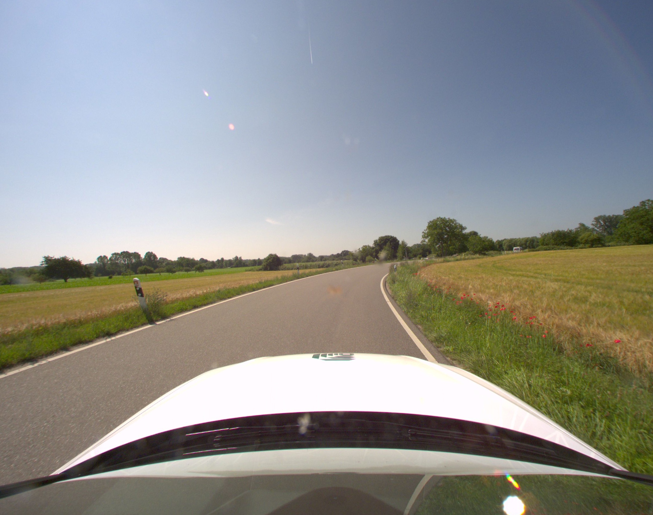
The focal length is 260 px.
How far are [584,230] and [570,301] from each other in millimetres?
102553

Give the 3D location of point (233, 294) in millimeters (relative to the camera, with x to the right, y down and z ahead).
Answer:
(-3746, 1465, 10355)

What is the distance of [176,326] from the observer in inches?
227

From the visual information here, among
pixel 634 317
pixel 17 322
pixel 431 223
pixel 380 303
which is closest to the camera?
pixel 634 317

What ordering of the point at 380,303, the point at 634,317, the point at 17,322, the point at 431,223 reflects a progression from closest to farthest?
1. the point at 634,317
2. the point at 380,303
3. the point at 17,322
4. the point at 431,223

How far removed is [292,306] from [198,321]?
2697 mm

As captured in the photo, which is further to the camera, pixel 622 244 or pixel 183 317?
pixel 622 244

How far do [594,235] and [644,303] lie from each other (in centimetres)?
9851

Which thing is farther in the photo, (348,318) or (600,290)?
(600,290)

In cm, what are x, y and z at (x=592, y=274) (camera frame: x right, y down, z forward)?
(1503, 96, 1424)

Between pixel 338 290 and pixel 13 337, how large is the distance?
10292mm

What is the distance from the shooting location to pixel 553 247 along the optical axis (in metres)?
75.7

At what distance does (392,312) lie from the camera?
23.2ft

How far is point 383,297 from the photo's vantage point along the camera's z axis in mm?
9542

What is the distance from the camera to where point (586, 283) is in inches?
432

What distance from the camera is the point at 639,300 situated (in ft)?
21.6

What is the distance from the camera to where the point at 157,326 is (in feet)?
19.0

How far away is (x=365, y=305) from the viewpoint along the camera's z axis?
25.8 feet

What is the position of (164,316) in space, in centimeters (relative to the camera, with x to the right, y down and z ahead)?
(-420, 152, 670)

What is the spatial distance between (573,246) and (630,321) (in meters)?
96.1

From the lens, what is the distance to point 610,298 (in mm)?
7178

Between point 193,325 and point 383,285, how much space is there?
9944mm

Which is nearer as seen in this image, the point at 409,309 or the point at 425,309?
the point at 425,309
